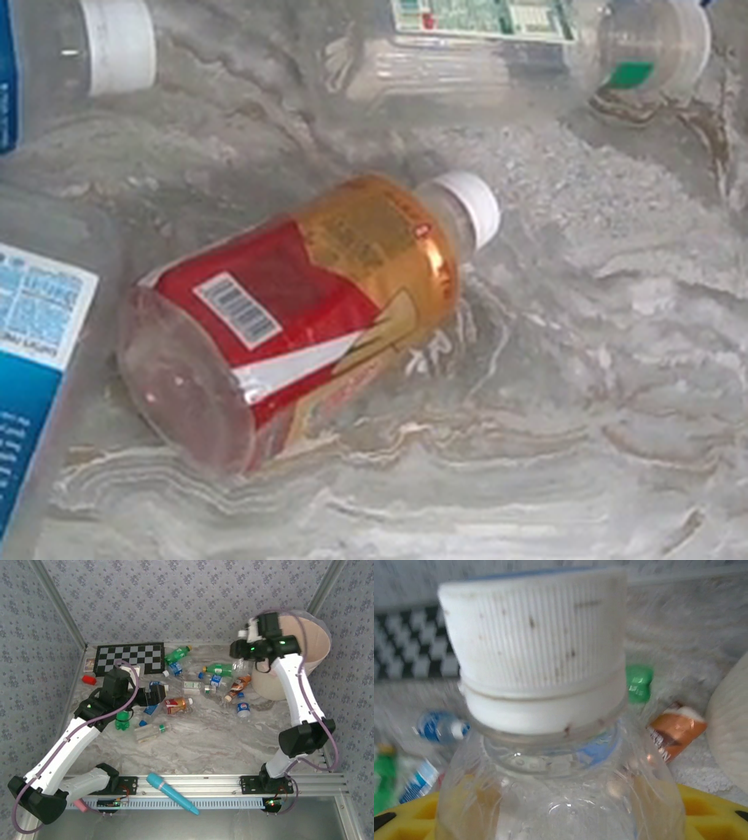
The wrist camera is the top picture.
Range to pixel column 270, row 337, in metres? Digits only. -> 0.297
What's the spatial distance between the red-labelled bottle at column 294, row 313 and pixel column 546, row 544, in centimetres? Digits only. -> 14.3
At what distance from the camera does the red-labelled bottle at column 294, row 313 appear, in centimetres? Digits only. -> 30.4
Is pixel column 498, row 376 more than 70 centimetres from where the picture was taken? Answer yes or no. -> no
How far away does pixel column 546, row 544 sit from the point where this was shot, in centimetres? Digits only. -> 38.2
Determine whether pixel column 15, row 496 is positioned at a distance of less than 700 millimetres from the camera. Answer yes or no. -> yes
